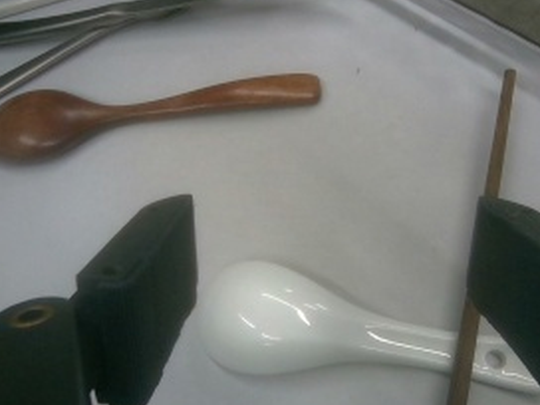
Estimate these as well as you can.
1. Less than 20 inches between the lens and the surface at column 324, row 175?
Yes
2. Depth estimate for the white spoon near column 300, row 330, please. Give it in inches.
6.5
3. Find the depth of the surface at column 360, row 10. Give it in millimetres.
220
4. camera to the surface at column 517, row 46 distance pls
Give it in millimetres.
196
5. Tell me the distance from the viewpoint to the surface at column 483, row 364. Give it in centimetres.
15.2
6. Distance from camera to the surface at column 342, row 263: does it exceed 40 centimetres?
No
